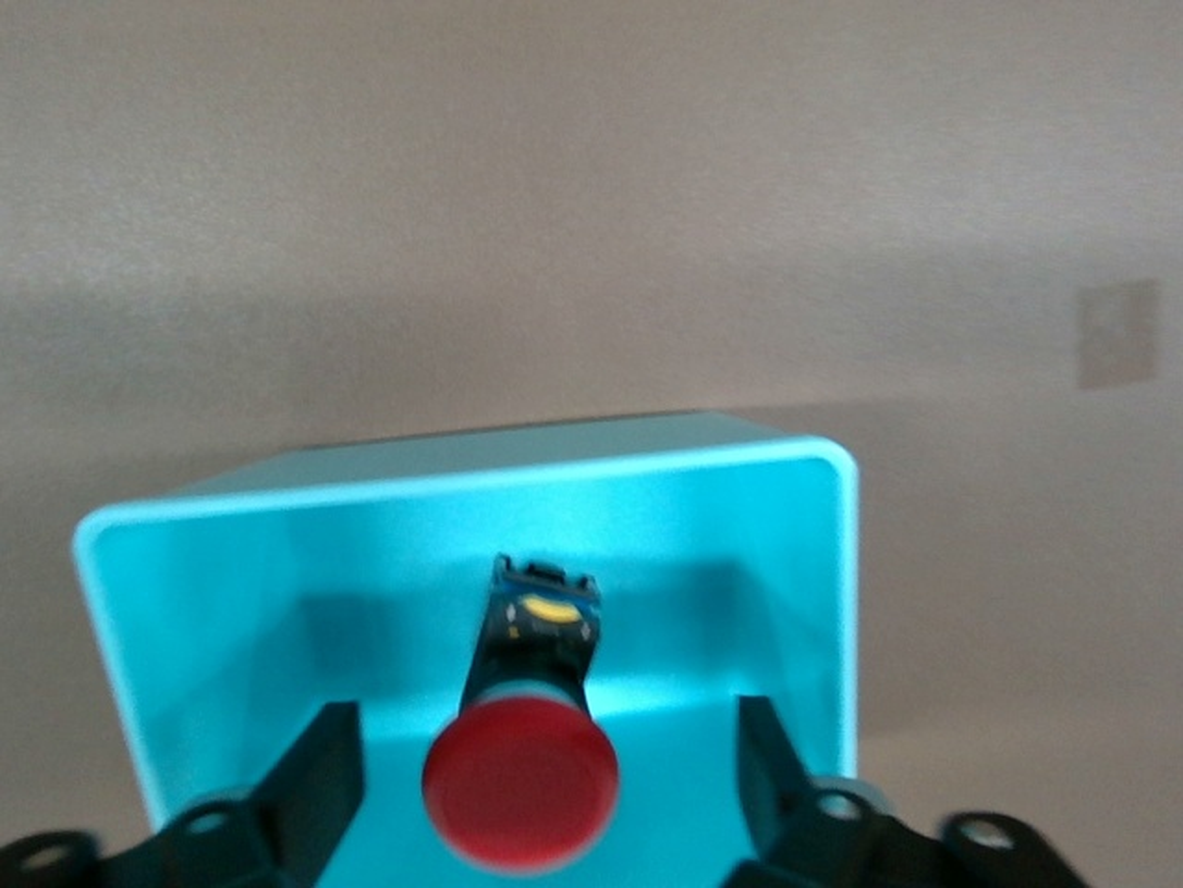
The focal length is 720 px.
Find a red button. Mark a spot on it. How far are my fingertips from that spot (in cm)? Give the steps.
Where the fingertips would meet: at (552, 723), depth ~ 16.4 cm
Red button: at (520, 776), depth ~ 13.3 cm
Ahead = object depth - fingertip depth = 13.3 - 16.4 = -3.1 cm
Right of the fingertips ~ -0.4 cm
Down from the fingertips ~ -0.2 cm
Total distance = sqrt(ahead**2 + right**2 + down**2) = sqrt((-3.1)**2 + (-0.4)**2 + (-0.2)**2) = 3.1 cm
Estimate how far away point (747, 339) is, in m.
0.198
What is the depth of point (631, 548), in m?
0.208
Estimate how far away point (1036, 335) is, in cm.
20.3
